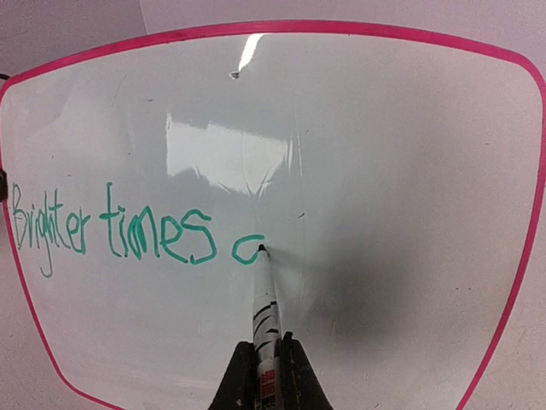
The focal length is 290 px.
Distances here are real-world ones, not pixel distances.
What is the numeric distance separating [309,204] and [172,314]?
3.90 inches

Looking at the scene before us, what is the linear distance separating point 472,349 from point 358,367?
0.071 m

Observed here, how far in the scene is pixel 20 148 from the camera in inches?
5.73

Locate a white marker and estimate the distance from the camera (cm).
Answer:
(264, 312), 9.9 cm

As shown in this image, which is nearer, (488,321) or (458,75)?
(458,75)

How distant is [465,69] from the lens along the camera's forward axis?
9.9cm

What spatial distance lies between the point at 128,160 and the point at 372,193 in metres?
0.116

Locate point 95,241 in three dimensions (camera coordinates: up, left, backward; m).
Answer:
(-0.020, 0.100, -0.151)

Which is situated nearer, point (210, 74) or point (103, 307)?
point (210, 74)

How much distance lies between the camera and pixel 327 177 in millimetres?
120

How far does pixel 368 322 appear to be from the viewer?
13.4 cm

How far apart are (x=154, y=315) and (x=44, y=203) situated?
101 millimetres

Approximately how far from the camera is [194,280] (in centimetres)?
14.5

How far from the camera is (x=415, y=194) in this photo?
116 mm

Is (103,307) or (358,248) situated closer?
(358,248)

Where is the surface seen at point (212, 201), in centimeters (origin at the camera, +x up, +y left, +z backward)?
(0.3, 2.5, -13.2)

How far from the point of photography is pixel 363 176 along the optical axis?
11.8 cm

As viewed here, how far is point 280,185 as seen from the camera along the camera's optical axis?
0.125 metres
